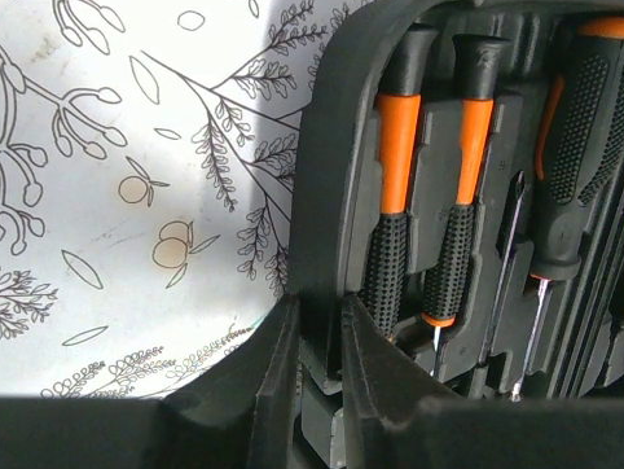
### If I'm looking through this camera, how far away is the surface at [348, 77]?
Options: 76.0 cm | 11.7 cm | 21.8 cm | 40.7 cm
11.7 cm

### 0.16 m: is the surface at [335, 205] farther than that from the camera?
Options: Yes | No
No

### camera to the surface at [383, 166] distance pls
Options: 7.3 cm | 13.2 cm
13.2 cm

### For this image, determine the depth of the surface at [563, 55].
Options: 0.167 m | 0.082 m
0.167 m

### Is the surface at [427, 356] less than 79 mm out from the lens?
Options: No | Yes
No

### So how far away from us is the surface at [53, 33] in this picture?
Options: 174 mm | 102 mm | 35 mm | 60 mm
102 mm

